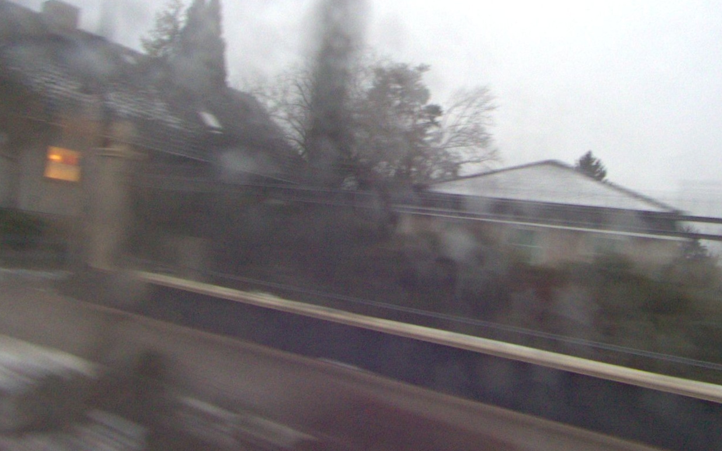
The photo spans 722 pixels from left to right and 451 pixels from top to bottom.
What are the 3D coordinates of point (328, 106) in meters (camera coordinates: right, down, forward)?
(-0.44, -1.58, 8.05)

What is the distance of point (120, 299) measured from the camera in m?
8.32

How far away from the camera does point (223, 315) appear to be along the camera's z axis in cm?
731

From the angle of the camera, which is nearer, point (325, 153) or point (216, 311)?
point (216, 311)

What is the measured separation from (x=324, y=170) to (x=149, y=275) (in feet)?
9.09

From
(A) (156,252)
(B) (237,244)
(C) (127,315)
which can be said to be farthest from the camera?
(B) (237,244)

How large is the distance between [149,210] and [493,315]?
18.6ft

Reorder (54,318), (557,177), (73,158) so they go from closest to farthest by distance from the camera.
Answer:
1. (54,318)
2. (557,177)
3. (73,158)

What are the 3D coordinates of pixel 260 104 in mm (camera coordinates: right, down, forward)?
(-5116, -5976, 30132)

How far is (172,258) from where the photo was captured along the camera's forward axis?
10.0 metres

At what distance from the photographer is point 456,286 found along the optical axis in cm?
803

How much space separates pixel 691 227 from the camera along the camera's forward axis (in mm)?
4744

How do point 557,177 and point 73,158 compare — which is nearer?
point 557,177

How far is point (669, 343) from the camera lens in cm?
679

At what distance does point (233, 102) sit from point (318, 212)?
21.8 metres

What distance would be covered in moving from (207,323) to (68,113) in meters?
13.9

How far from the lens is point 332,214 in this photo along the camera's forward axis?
26.5ft

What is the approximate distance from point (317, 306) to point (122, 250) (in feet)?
12.4

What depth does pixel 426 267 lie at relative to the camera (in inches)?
323

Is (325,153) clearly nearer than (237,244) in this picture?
Yes

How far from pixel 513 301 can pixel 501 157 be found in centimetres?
4165

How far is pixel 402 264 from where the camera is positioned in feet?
27.6

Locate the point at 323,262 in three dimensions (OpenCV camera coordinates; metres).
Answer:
(-0.51, 0.51, 8.04)
